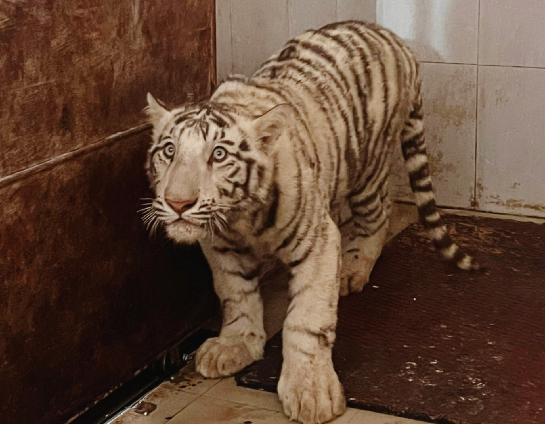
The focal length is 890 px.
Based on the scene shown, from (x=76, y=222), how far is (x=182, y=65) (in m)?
0.64

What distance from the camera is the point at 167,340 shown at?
2.81m

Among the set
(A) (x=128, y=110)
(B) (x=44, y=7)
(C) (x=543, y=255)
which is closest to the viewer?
(B) (x=44, y=7)

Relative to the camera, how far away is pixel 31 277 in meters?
2.17

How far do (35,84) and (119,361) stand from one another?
884 millimetres

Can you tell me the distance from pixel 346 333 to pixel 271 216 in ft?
2.03

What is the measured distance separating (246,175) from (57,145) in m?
0.48

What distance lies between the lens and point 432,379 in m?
2.50

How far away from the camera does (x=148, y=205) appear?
2602 mm

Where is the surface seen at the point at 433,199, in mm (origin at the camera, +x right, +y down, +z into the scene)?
(561, -45, 3076)

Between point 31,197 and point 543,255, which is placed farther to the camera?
point 543,255

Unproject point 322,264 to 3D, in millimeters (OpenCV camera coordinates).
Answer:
(137, 143, 2414)

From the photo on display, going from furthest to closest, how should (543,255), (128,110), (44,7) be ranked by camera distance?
(543,255), (128,110), (44,7)

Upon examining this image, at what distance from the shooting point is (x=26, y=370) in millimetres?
2186

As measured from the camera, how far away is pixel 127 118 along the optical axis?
248 cm

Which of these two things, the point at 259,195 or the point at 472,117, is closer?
the point at 259,195

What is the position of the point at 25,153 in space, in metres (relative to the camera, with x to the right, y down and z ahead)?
(-0.59, -0.14, 2.12)

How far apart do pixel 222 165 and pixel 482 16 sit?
174cm

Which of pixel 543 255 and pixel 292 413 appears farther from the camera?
pixel 543 255

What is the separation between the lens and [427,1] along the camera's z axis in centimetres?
353

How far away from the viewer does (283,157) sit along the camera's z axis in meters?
2.33

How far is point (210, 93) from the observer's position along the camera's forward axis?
2.82 metres

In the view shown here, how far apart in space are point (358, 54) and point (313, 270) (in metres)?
0.81
